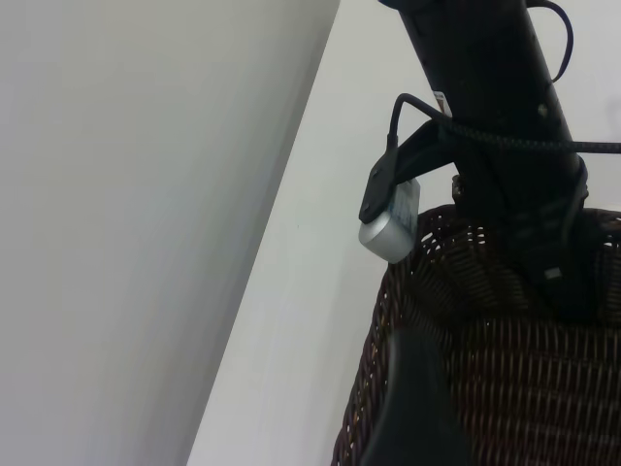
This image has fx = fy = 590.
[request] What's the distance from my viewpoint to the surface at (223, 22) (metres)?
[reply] 0.599 metres
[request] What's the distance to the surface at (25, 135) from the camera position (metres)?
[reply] 0.428 metres
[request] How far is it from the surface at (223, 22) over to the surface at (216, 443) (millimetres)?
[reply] 406 millimetres
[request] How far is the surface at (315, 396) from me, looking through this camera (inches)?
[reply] 20.0 inches
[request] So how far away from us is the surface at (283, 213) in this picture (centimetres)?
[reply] 62.4 centimetres
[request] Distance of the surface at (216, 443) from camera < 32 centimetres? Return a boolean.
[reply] False
